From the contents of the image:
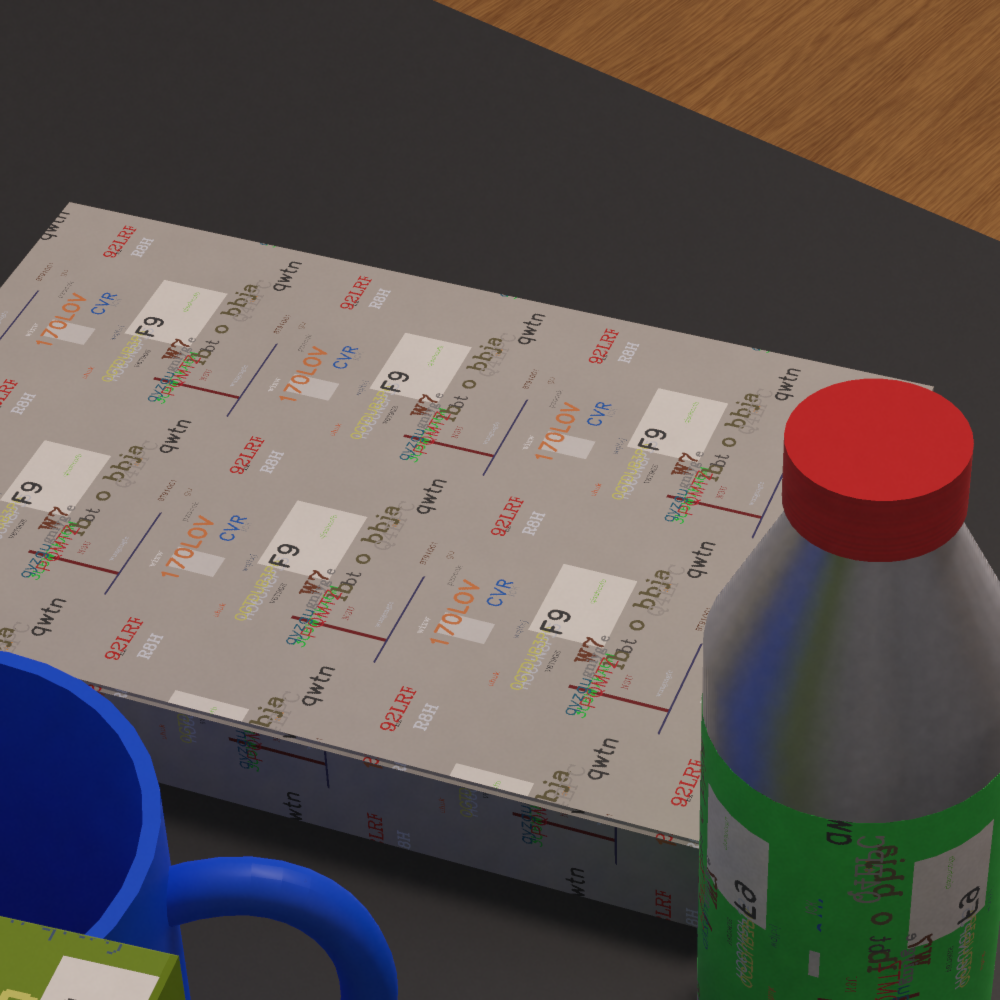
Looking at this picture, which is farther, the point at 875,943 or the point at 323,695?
the point at 323,695

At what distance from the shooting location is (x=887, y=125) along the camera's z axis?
8.069 ft

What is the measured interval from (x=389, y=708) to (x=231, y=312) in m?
0.136

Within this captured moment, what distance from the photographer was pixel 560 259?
0.788m

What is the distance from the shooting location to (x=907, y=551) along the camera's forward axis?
502 mm

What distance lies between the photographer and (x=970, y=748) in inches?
20.47

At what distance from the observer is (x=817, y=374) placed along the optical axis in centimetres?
71.4

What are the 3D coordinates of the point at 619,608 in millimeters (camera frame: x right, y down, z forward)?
(25, 22, 659)

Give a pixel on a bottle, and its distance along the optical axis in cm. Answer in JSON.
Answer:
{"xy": [855, 721], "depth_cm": 51.4}

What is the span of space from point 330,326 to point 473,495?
69 millimetres

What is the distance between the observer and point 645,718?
2.083 feet

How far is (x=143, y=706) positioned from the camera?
0.645m

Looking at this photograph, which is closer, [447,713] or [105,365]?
[447,713]

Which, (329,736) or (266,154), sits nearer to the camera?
(329,736)

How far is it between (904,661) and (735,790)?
43mm

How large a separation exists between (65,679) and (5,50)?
0.358m

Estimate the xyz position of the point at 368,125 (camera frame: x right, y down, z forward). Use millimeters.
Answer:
(-34, -98, 834)

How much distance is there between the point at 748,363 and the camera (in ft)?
2.354
